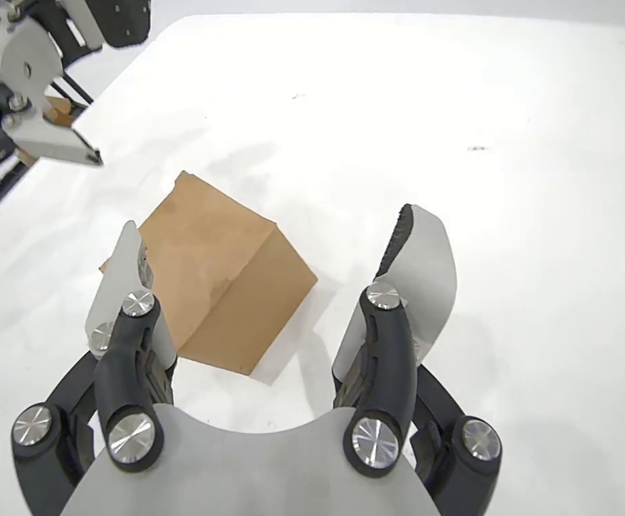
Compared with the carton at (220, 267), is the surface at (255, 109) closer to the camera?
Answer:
no
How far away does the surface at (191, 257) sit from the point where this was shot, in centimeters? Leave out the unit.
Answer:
17.7
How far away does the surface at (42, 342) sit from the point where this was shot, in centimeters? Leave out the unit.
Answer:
28.8
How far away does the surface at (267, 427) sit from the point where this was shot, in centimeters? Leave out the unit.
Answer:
20.5
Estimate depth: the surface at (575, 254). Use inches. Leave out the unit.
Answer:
7.7
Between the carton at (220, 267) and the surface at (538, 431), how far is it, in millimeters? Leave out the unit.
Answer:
173
